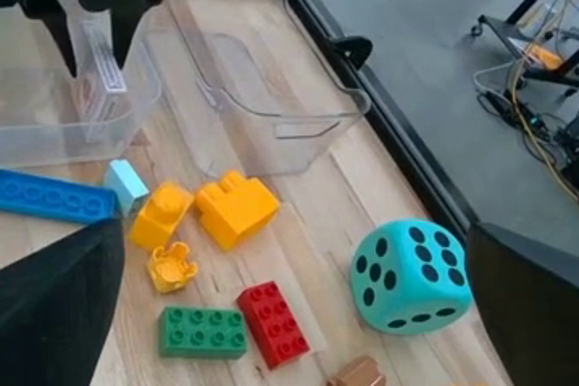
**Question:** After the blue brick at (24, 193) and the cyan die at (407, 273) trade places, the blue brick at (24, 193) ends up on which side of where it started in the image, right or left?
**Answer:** Right

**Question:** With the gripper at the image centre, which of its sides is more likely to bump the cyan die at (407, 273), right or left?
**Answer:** Right

